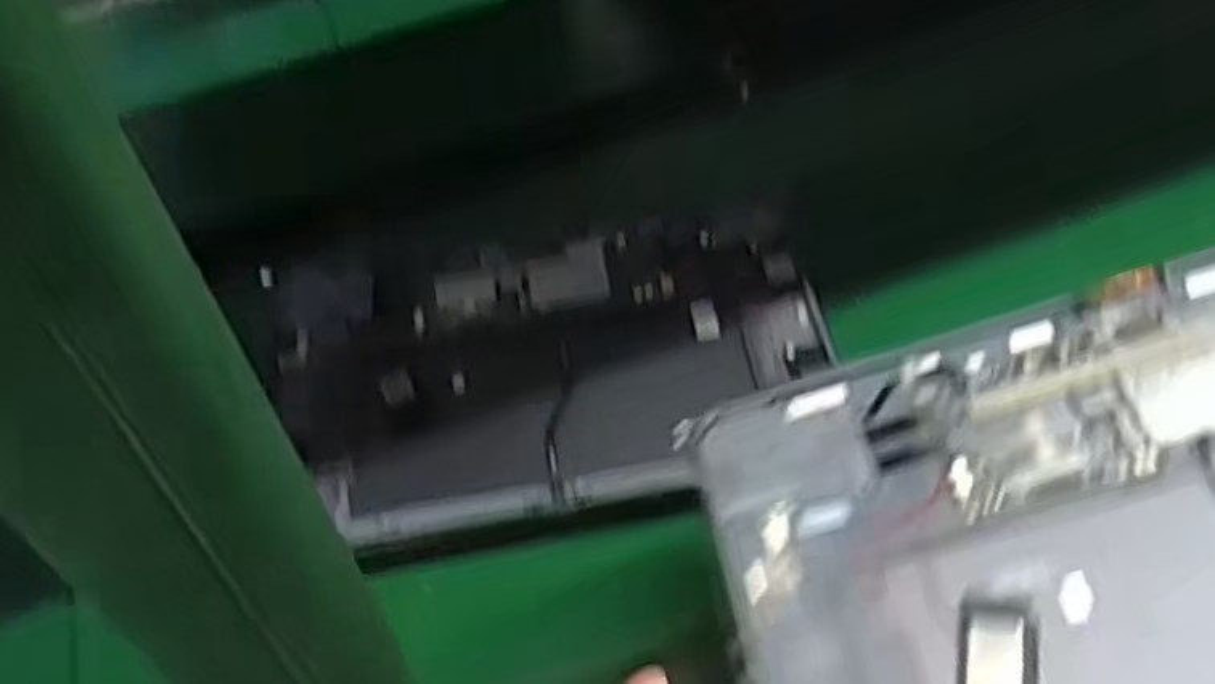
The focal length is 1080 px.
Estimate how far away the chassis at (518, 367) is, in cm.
48.9
